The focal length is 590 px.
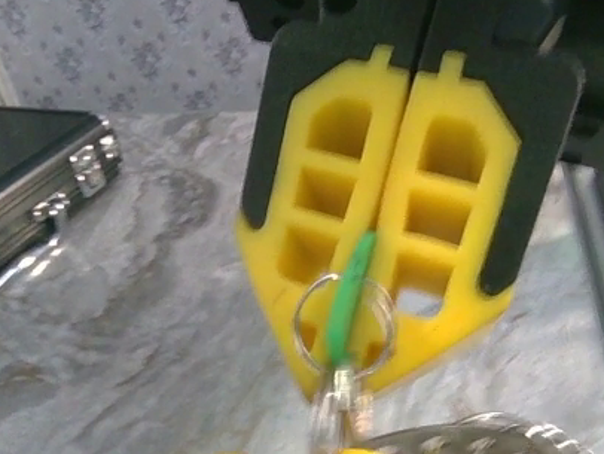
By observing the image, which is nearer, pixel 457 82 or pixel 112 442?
pixel 457 82

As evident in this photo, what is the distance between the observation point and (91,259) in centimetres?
46.0

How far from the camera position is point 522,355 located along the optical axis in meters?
0.338

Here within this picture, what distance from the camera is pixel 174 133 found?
0.638m

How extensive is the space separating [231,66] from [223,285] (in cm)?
39.4

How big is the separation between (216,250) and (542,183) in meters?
0.373

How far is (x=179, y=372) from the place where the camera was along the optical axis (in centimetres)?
35.3

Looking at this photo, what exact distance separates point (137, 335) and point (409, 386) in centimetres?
18.1

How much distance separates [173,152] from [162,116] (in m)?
0.094

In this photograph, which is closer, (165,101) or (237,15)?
(237,15)

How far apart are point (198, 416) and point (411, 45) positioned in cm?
27.2

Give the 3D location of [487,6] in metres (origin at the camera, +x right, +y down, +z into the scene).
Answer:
(0.030, -0.036, 0.099)

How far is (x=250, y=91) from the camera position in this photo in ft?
2.447

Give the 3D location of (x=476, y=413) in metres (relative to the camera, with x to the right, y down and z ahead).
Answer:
(0.093, 0.099, 0.308)

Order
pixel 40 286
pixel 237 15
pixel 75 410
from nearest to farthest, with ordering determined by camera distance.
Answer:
pixel 75 410, pixel 40 286, pixel 237 15

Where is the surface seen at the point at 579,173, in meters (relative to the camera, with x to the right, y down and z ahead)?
(0.227, -0.043, 0.489)

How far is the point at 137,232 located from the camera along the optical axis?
0.486m

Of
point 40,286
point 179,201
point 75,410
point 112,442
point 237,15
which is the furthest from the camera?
point 237,15

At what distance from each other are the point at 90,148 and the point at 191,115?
0.606ft

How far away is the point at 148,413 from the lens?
32.9cm

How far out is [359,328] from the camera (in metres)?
0.104

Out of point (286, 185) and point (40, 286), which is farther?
point (40, 286)

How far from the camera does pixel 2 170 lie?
456mm
